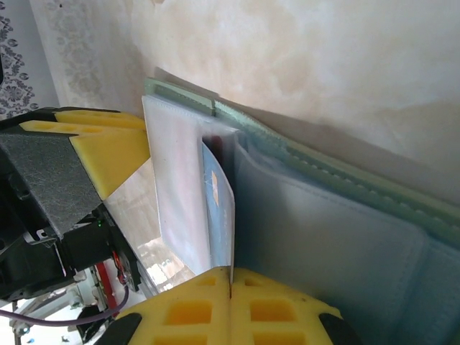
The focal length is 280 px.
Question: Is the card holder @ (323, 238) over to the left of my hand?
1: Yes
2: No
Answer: 2

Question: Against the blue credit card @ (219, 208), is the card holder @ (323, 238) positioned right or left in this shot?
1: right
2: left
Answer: 1

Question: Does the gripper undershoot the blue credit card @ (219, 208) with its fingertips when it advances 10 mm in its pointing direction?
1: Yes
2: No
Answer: 1

